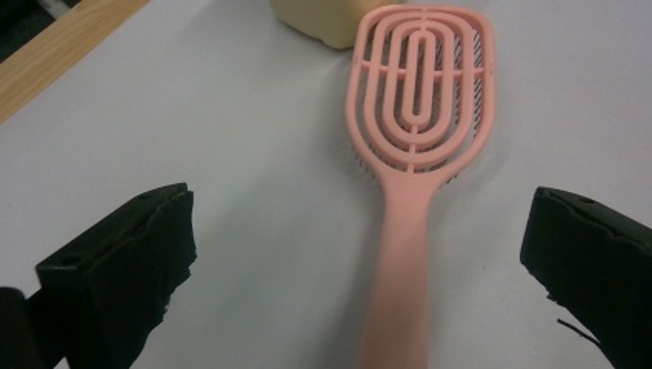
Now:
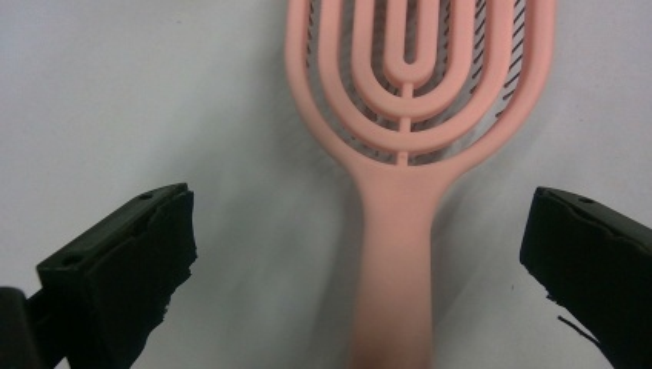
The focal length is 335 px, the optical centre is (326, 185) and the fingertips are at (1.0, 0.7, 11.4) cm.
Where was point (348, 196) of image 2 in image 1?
[374, 199]
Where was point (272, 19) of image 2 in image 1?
[331, 93]
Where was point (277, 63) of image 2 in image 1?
[331, 118]
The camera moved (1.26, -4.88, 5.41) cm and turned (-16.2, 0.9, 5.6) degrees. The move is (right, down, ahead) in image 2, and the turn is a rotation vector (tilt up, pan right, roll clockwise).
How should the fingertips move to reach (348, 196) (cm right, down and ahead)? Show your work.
In image 1: (374, 199)
Lens distortion: small
Without the rotation = (374, 199) rotated by (16.2, -0.9, -5.6) degrees = (366, 98)
Disparity in y = 98 - 196 = -98 px
Pixels from centre = 98 - 185 = -87 px
Depth = (focal length * move down - pixels from centre * move ahead) / disparity = (335 * (-4.88) - (-87) * 5.41) / (-98) = (-1634.8 - (-470.67)) / (-98) = -1164.13 / (-98) = 11.9 cm
Right of the camera = (x - centre x) * depth / focal length = (348 - 326) * 11.9 / 335 = 0.8 cm
Down from the camera = (y - centre y) * depth / focal length = (196 - 185) * 11.9 / 335 = 0.4 cm
From the fingertips = (right, down, depth) - fingertips = (0.8, 0.4, 11.9) - (1.0, 0.7, 11.4) = (-0.2, -0.3, 0.5) cm
Between the fingers? maybe
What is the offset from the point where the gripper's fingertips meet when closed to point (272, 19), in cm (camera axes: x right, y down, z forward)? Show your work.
In image 1: (331, 93)
Lens distortion: small
Without the rotation = (331, 93) rotated by (16.2, -0.9, -5.6) degrees = (311, -20)
Disparity in x = 311 - 272 = 39 px
Pixels from centre = 311 - 326 = -15 px
Depth = (focal length * move right - pixels from centre * move ahead) / disparity = (335 * 1.26 - (-15) * 5.41) / 39 = (422.1 - (-81.15)) / 39 = 503.25 / 39 = 12.9 cm
Right of the camera = (x - centre x) * depth / focal length = (272 - 326) * 12.9 / 335 = -2.1 cm
Down from the camera = (y - centre y) * depth / focal length = (19 - 185) * 12.9 / 335 = -6.4 cm
From the fingertips = (right, down, depth) - fingertips = (-2.1, -6.4, 12.9) - (1.0, 0.7, 11.4) = (-3.1, -7.1, 1.5) cm
Between the fingers? no
